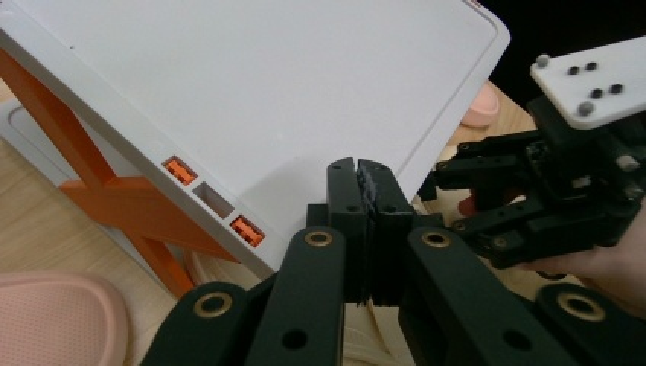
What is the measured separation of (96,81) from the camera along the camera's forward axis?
10.1cm

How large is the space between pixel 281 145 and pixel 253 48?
0.048 metres

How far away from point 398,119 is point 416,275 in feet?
0.300

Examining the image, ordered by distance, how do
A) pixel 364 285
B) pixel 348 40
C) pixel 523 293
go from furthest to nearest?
1. pixel 523 293
2. pixel 348 40
3. pixel 364 285

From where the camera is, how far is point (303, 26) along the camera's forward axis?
154 mm

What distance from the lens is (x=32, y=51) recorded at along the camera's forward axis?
99 millimetres

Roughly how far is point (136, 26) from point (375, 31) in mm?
112

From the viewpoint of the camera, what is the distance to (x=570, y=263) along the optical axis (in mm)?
189

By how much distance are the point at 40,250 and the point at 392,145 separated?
0.240 metres

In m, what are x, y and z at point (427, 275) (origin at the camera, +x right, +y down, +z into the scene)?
(0.020, 0.017, 0.062)

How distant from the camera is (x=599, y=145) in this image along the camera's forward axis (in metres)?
0.155

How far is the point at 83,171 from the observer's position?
0.494 ft

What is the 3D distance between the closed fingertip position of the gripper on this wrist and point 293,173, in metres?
0.021

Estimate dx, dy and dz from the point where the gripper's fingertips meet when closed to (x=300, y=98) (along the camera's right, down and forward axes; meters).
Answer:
(-0.019, -0.036, 0.020)

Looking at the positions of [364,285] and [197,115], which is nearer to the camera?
[364,285]

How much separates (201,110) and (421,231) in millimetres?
82

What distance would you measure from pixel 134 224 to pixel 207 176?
0.086 metres

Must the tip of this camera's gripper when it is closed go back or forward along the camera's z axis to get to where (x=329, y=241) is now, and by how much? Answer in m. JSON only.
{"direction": "back", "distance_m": 0.041}

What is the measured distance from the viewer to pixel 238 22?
140 mm

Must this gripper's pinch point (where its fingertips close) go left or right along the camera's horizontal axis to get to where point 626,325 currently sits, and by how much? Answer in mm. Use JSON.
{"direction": "right", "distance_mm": 37}

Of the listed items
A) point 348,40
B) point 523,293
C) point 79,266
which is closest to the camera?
point 348,40

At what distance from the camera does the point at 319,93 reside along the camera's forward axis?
0.447 ft

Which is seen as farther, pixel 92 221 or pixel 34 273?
pixel 92 221

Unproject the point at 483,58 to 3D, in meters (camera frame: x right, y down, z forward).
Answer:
(0.095, -0.074, 0.195)

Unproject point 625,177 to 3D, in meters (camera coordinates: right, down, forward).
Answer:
(0.149, -0.003, 0.162)

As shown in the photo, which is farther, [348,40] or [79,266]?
[79,266]

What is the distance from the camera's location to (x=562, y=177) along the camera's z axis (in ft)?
0.587
